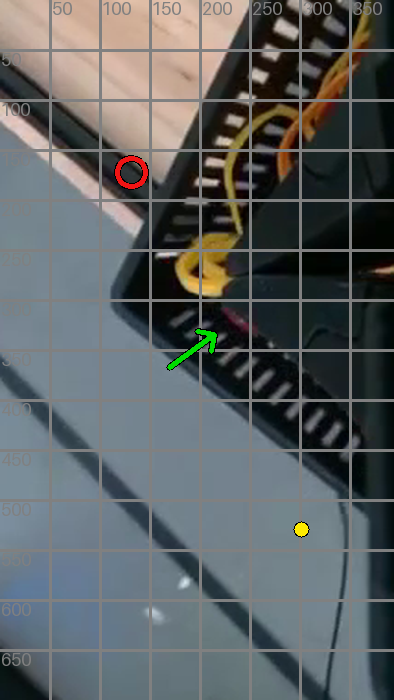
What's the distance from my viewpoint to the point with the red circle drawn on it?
38 cm
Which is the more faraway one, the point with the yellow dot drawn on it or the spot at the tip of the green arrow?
The point with the yellow dot drawn on it
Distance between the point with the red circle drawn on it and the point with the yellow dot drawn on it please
119 cm
